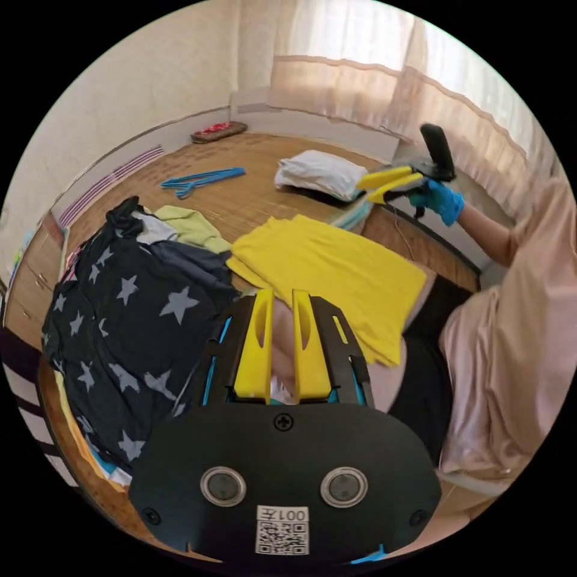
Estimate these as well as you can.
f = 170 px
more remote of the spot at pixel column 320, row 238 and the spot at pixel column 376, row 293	spot at pixel column 320, row 238
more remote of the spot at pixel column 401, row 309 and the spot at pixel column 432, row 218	spot at pixel column 432, row 218
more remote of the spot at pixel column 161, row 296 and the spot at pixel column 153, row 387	spot at pixel column 161, row 296
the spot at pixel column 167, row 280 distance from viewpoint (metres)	0.32
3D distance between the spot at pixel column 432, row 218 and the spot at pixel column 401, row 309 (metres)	1.91
